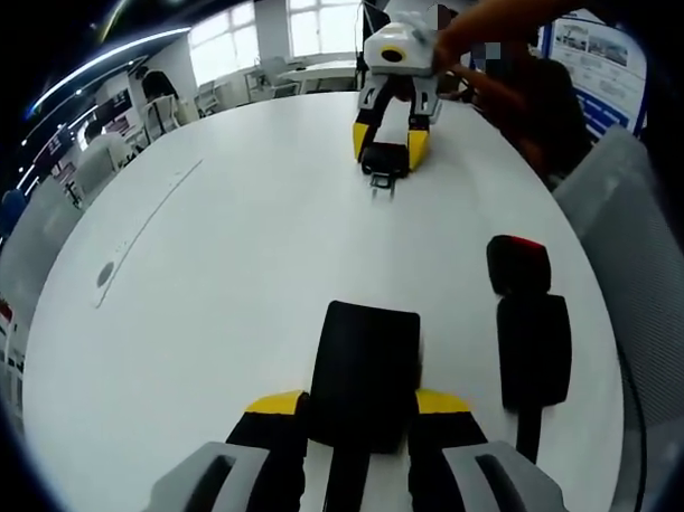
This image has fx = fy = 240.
Input: Please tell me the depth of pixel (224, 267) as seen from the camera. Tell me briefly.
Output: From the lens, pixel (224, 267) is about 0.189 m away.
Input: Please tell me the depth of pixel (487, 132) as seen from the camera. Tell me briefly.
Output: From the lens, pixel (487, 132) is about 0.379 m away.
Input: Please tell me the depth of pixel (342, 293) as seen from the camera. Tell me briefly.
Output: From the lens, pixel (342, 293) is about 0.165 m away.
Input: Please tell me the depth of pixel (358, 164) as seen from the camera. Tell me briefly.
Output: From the lens, pixel (358, 164) is about 0.278 m away.
Input: Please tell me the depth of pixel (382, 107) as seen from the camera. Tell me briefly.
Output: From the lens, pixel (382, 107) is about 0.261 m away.
